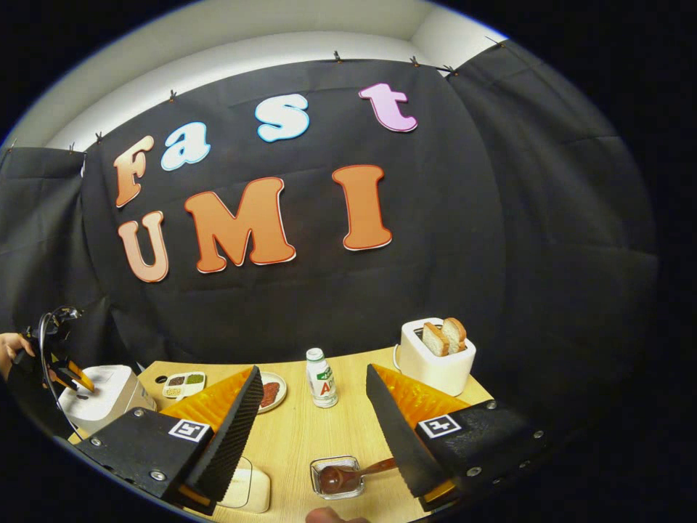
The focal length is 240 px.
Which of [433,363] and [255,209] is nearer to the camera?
[433,363]

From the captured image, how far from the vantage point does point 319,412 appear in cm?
45.1

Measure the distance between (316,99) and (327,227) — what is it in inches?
20.85

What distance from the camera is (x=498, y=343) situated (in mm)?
787

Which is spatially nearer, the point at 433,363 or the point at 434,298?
the point at 433,363

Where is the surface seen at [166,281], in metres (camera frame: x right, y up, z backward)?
(-0.687, -0.084, -0.691)

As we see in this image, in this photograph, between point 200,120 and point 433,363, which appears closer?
point 433,363

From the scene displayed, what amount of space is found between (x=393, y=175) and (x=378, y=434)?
795 mm

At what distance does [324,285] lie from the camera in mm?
736

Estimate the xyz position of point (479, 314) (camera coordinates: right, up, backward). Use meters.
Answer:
(0.525, -0.228, -0.797)

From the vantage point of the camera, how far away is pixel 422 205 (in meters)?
0.724

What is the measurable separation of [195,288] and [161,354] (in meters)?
0.516

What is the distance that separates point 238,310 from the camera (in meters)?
0.730

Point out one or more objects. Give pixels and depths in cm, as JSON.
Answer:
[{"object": "pale wooden table", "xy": [294, 436], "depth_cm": 36.4}]

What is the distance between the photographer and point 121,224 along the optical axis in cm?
61.8

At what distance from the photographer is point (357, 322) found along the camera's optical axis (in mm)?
769

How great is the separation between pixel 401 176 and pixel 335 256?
14.55 inches

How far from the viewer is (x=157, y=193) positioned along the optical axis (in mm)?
619
